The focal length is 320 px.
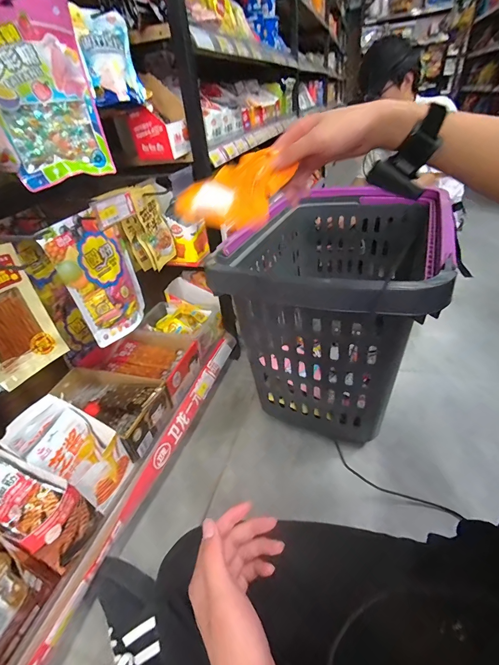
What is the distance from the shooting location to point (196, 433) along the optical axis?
33.74 inches

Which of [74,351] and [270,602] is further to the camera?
[74,351]

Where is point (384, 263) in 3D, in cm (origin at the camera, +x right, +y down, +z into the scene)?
(41.0, -21.0, 98.6)

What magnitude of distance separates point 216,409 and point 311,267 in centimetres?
55.3

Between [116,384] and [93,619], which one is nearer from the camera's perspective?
[93,619]

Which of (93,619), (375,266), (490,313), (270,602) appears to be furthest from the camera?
(490,313)

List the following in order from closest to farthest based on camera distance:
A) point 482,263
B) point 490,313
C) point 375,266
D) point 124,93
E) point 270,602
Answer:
point 270,602 → point 124,93 → point 375,266 → point 490,313 → point 482,263

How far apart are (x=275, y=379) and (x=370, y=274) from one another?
0.515 metres

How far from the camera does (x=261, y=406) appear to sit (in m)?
0.843

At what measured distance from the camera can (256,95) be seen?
129.6 centimetres

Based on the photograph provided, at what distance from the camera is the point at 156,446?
710mm

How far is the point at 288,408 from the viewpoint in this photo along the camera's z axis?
782 millimetres

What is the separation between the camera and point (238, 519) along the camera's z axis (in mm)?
327

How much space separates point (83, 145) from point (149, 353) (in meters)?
0.477

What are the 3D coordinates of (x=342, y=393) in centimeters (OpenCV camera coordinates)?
(19.3, 12.6, 67.3)

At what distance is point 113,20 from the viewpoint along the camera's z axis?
627mm

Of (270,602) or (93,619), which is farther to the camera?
(93,619)

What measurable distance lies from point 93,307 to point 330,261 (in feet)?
2.363

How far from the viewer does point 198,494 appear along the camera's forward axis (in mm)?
781

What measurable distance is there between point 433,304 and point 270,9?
55.99 inches

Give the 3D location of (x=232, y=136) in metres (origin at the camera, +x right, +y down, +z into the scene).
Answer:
(-0.048, -0.560, 0.926)

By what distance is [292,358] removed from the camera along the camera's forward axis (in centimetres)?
65.7

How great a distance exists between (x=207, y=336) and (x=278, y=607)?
61.5cm
